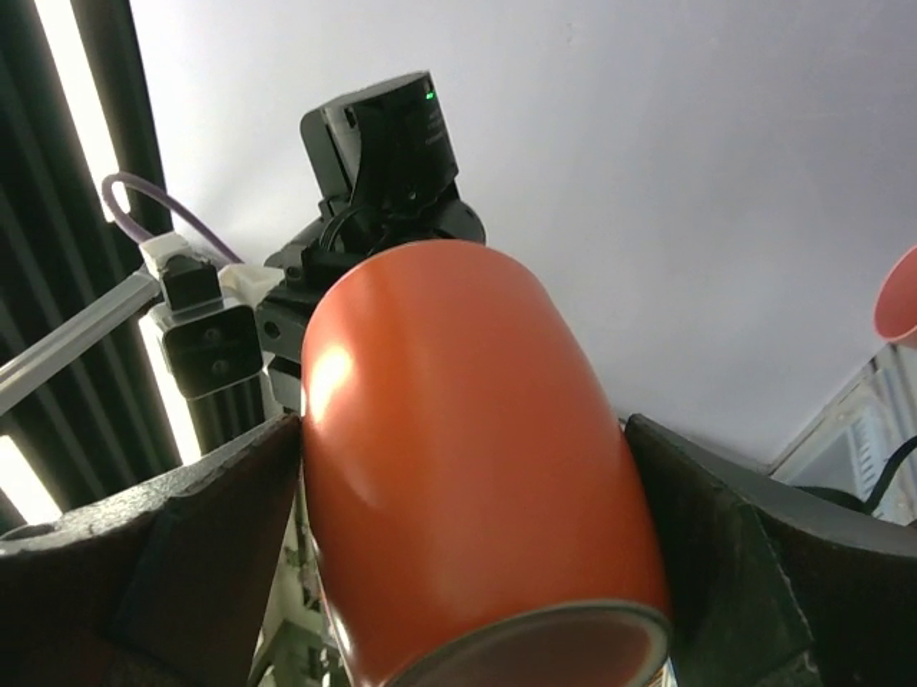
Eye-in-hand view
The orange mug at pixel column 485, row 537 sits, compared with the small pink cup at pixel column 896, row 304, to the left in the photo.
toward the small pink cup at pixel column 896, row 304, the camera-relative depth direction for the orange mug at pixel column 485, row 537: farther
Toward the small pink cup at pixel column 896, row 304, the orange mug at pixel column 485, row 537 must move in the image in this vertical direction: up.
